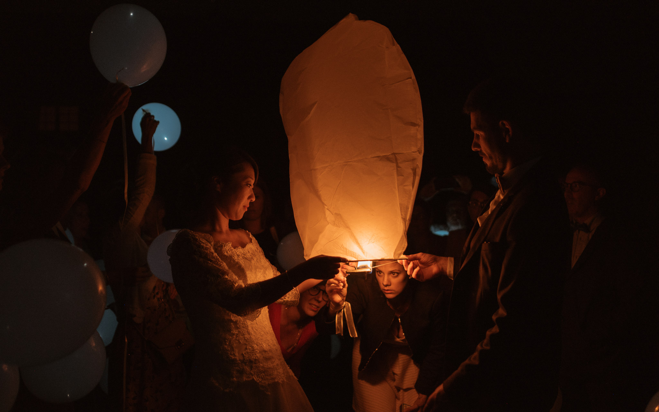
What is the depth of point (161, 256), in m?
2.268
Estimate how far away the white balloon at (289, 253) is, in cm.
278.7
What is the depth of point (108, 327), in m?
3.189
